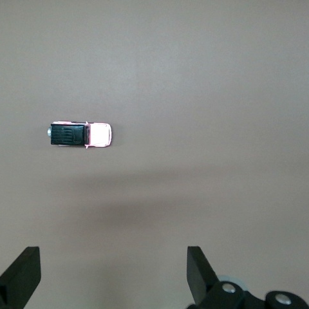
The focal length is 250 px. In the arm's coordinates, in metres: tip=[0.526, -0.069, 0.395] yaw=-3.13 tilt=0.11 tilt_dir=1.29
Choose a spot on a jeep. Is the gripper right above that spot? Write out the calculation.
Jeep: pixel (80, 134)
Spot straight below the gripper: (130, 151)
Gap right in the picture ≈ -0.100 m
Gap up in the picture ≈ 0.043 m
Picture right, in the arm's axes = (cos(yaw), sin(yaw)) = (cos(-3.13), sin(-3.13)) = (-1.000, -0.012)
Picture up, in the arm's axes = (-sin(yaw), cos(yaw)) = (0.012, -1.000)
Move = gap right × picture right + gap up × picture up = -0.100 × (-1.000, -0.012) + 0.043 × (0.012, -1.000) = (0.101, -0.042) m
Target = tip + move = (0.526, -0.069) + (0.101, -0.042) = (0.627, -0.111) m
Distance to move = √(0.101² + (-0.042)²) = 0.109 m
Lined up (within 0.02 m)? 0.109 ≥ 0.02, so no
